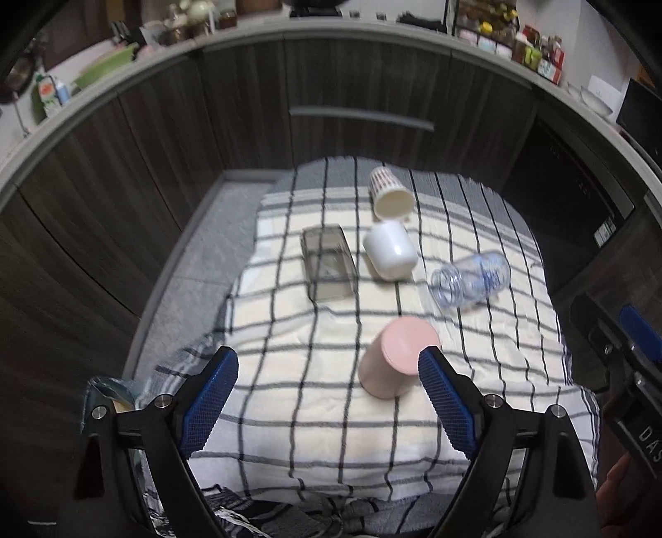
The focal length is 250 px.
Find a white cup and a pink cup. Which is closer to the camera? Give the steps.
White cup: pixel (392, 253), depth ≈ 32.8 cm
Pink cup: pixel (389, 365), depth ≈ 20.4 cm
Compare the depths: 20.4 < 32.8
Closer: pink cup
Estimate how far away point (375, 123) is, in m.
0.861
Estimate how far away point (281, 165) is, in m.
1.100
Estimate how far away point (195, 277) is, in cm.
93.7
